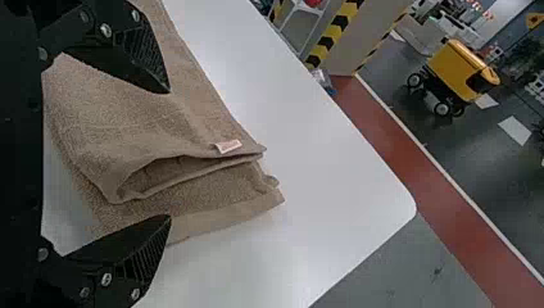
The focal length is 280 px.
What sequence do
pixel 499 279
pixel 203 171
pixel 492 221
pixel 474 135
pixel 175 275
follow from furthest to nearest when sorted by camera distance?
pixel 474 135
pixel 492 221
pixel 499 279
pixel 203 171
pixel 175 275

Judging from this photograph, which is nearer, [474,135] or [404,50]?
[474,135]

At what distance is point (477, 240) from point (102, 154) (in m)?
2.73

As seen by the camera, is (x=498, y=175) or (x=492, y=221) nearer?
(x=492, y=221)

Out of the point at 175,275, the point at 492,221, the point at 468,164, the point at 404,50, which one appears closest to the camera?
the point at 175,275

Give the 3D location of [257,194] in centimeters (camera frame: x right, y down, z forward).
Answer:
(-1.9, 4.2, 28.1)

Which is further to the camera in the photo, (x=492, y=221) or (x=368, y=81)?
(x=368, y=81)

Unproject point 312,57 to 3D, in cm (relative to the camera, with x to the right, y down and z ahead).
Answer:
(31.7, -83.7, 243.2)

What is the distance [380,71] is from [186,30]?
379.1 cm

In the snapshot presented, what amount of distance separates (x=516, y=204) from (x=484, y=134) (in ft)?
5.41

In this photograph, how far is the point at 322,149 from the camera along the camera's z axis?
0.41 m

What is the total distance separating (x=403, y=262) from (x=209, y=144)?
172.4cm

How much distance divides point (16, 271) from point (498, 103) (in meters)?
8.22

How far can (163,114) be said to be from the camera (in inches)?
11.11

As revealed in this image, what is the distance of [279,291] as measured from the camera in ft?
0.79

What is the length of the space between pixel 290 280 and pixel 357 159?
239 mm

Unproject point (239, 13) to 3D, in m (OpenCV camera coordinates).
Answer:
(-0.075, -0.282, 0.562)

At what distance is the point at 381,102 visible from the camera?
10.023 ft

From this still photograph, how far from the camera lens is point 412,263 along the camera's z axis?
5.481ft

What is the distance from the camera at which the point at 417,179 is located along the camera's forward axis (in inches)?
92.58

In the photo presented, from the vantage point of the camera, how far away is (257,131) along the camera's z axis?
1.186ft

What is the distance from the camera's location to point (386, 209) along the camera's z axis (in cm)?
39.5

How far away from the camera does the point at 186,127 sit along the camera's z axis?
275mm
